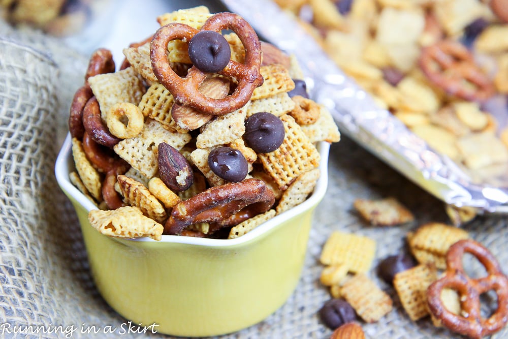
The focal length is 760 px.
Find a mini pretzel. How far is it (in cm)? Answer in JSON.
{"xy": [197, 76], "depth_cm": 27.3}
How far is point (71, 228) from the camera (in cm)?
36.3
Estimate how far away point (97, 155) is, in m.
0.292
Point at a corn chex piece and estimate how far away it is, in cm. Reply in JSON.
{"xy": [149, 146], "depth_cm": 28.4}
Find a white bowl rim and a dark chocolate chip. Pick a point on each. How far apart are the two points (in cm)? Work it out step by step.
White bowl rim: pixel (199, 241), depth ≈ 27.4 cm
Dark chocolate chip: pixel (209, 51), depth ≈ 26.6 cm
Difference across the image ≈ 6.7 cm
Depth difference = 27.4 − 26.6 = 0.8 cm
Distance = √(difference across the image² + depth difference²) = √(6.7² + 0.8²) = 6.7 cm
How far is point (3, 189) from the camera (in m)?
0.309
